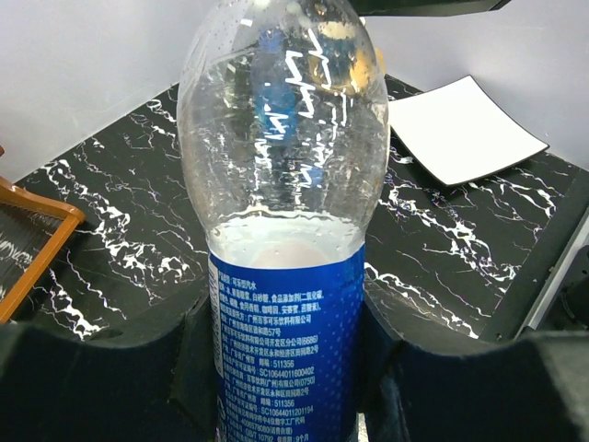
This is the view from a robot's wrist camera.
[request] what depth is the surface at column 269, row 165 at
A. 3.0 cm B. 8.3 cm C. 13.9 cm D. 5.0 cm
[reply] B
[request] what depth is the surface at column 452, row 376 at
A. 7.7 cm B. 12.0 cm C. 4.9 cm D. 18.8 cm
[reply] C
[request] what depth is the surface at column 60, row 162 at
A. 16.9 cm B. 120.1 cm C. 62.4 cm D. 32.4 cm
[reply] C
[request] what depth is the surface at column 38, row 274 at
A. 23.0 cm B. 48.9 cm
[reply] B
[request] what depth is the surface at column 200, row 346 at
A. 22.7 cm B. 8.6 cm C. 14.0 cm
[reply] B
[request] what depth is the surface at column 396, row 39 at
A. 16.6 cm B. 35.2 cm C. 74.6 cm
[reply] C
